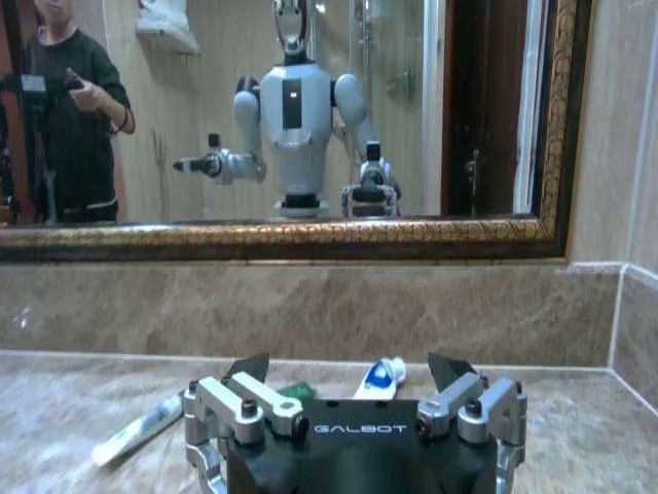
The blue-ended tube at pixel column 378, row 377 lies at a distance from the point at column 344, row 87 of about 1.03 meters.
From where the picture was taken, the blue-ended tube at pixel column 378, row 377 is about 0.46 meters away.
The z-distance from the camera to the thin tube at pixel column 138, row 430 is 0.40 meters.
